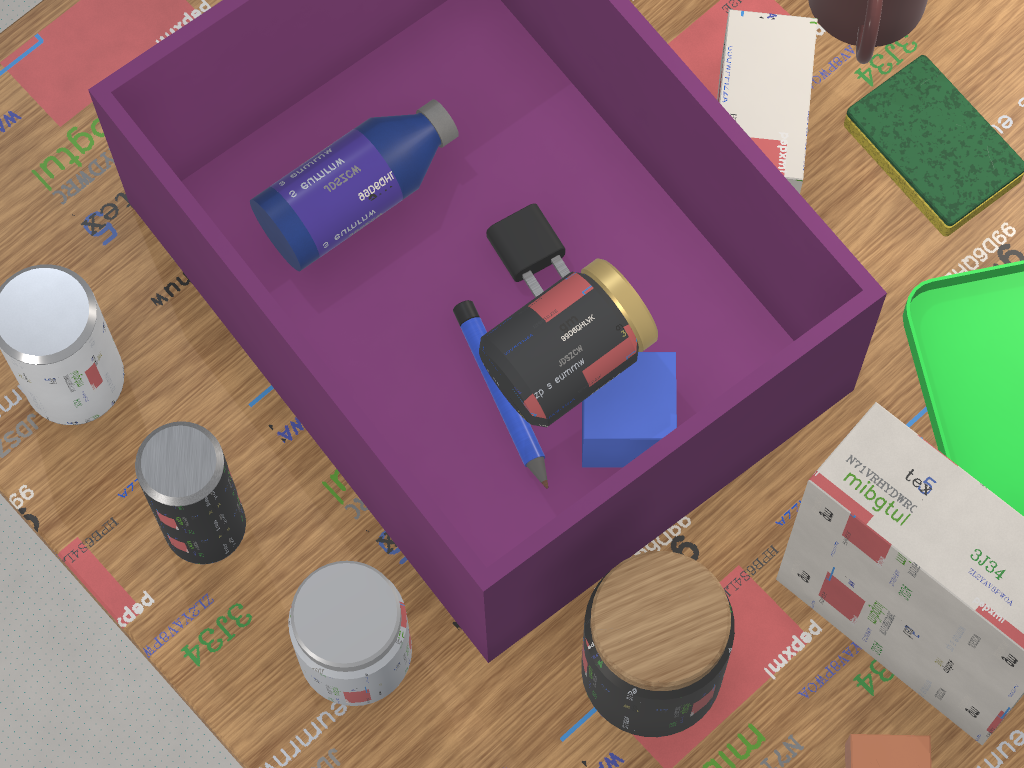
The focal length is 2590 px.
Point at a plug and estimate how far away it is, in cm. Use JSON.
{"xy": [527, 246], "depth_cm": 170.7}
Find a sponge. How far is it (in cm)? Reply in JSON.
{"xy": [934, 145], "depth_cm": 172.7}
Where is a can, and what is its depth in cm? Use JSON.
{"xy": [191, 492], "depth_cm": 153.3}
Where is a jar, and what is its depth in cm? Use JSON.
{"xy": [656, 643], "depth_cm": 150.5}
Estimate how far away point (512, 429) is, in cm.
167.1
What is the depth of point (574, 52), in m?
1.72
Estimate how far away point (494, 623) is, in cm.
155.7
